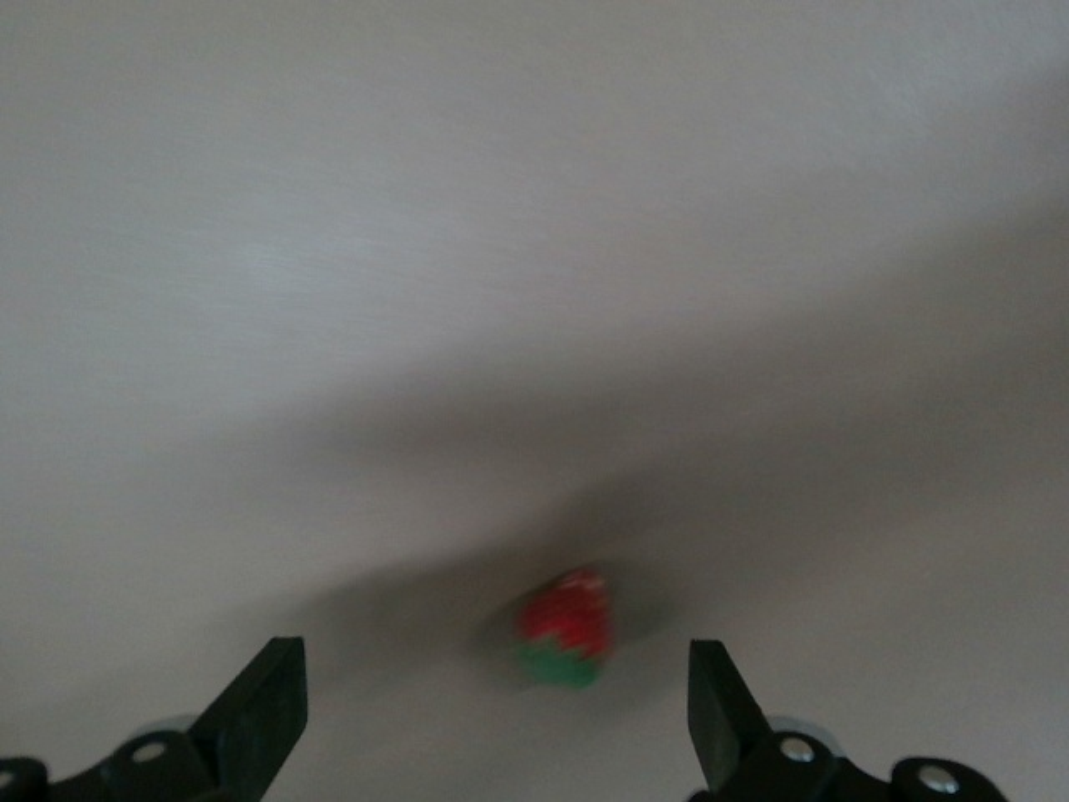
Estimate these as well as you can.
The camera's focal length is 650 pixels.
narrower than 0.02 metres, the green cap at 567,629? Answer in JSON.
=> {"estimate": false}
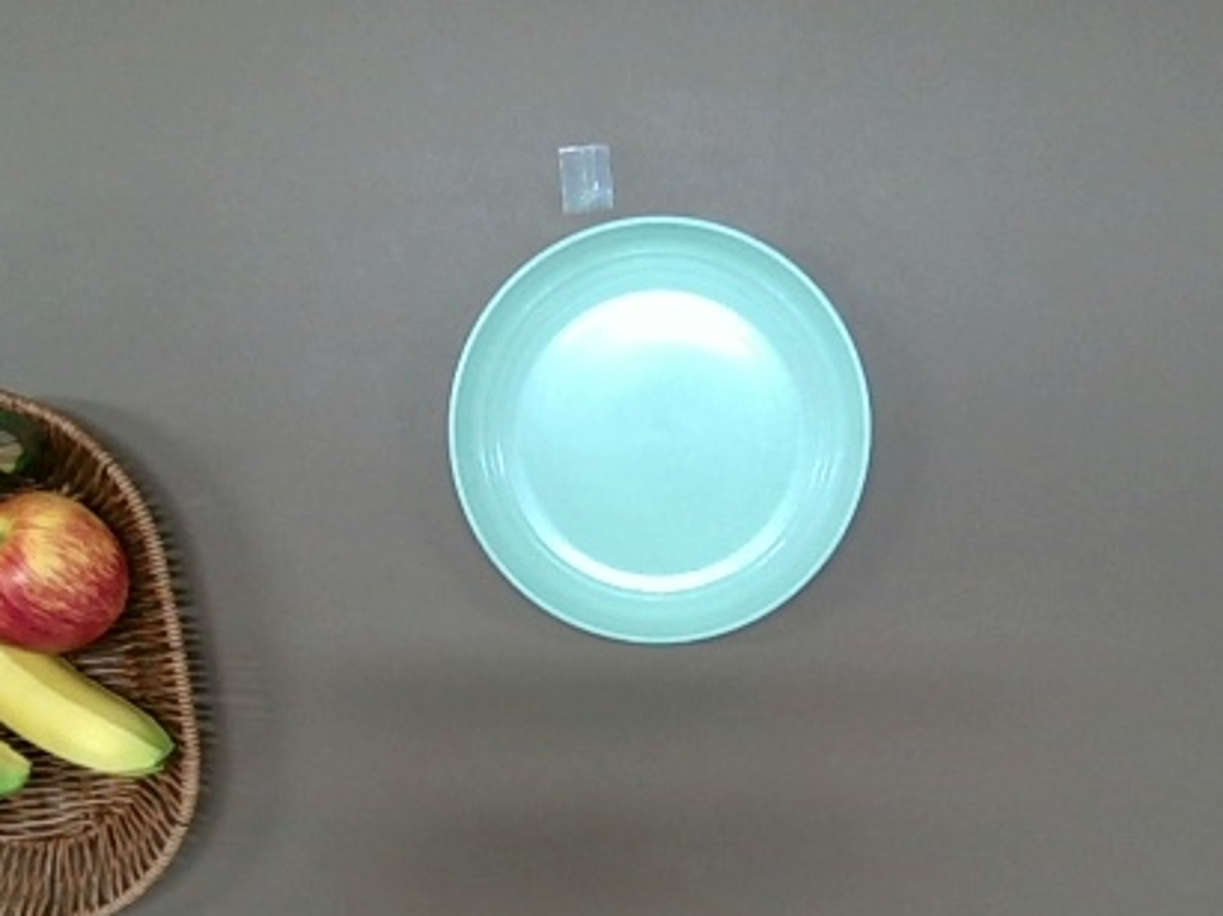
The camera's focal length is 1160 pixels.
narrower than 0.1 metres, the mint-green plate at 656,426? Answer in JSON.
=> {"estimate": false}
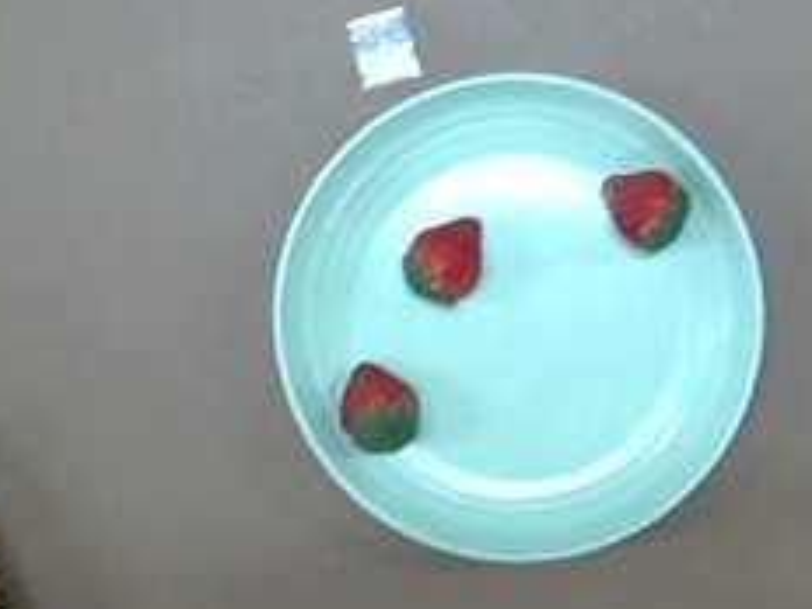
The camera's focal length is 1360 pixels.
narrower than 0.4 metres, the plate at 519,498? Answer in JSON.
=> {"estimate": true}
